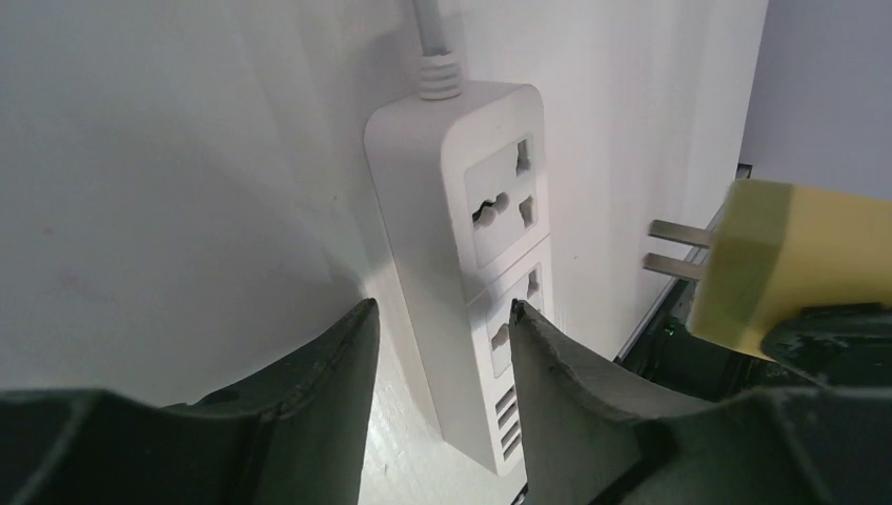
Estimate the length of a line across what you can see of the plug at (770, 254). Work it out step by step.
True size ≈ 4.2 cm
Opposite edges: (758, 357), (780, 183)
Apparent size = sqrt((780 - 758)^2 + (357 - 183)^2) = 175 px
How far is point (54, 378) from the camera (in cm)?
9.1
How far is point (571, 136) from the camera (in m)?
0.221
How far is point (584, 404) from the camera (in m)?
0.067
